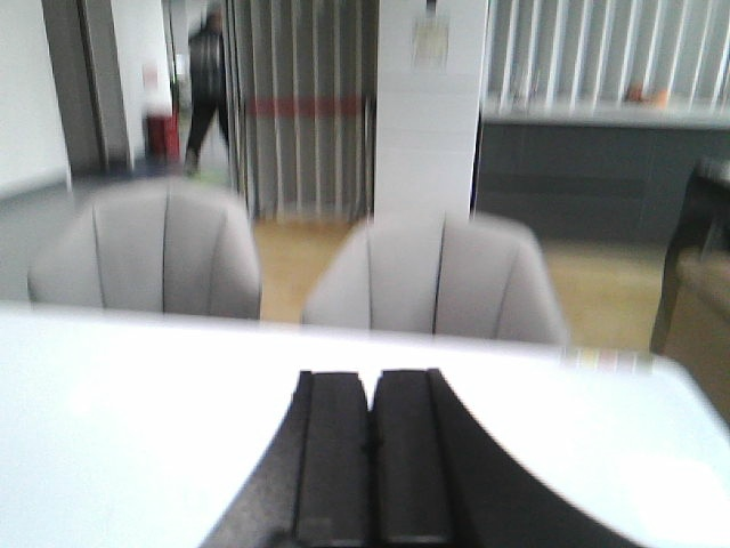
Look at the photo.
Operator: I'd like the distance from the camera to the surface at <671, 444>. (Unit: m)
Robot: ~0.725 metres.
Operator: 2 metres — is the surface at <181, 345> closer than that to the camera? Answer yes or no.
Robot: Yes.
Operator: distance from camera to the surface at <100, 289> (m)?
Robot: ~1.265 metres.
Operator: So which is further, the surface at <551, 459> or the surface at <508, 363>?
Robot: The surface at <508, 363>.
